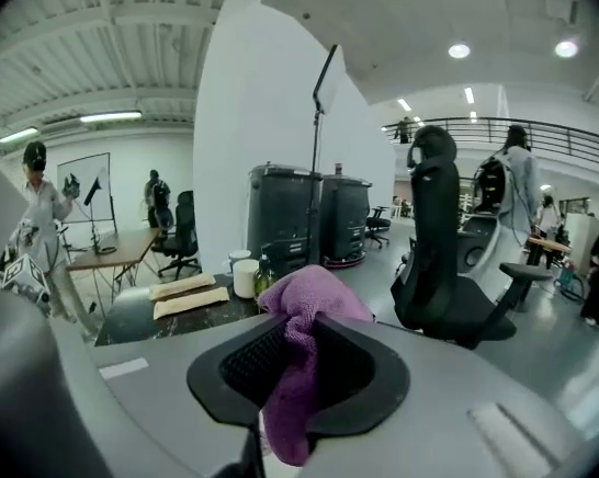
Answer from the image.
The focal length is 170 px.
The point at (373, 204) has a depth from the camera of 109.0 in.
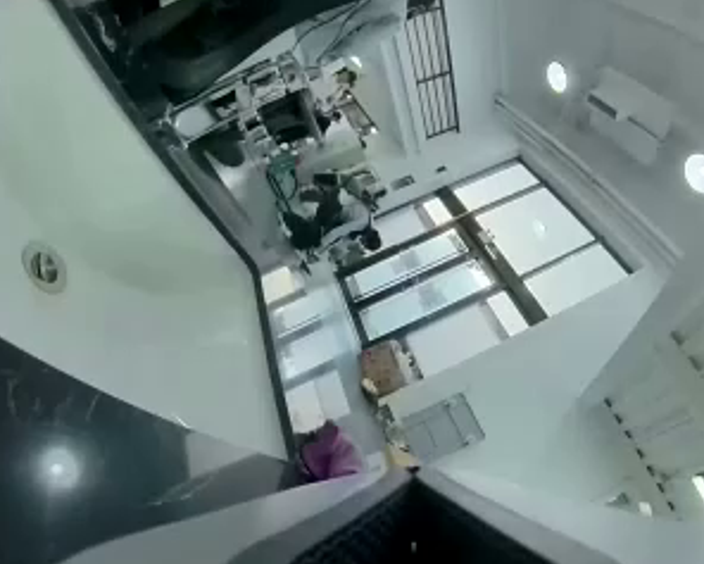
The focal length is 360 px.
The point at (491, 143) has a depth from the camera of 236.9 in.
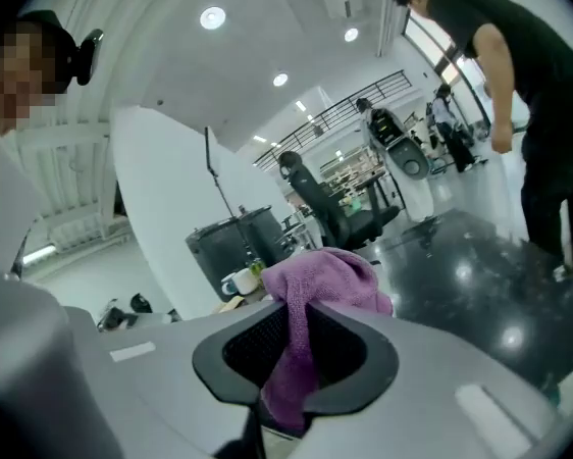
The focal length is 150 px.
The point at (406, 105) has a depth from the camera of 126.8 in.
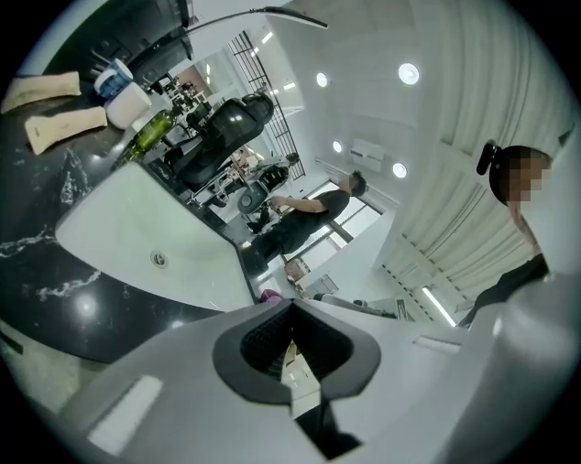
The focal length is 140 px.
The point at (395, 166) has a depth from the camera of 136.6 in.
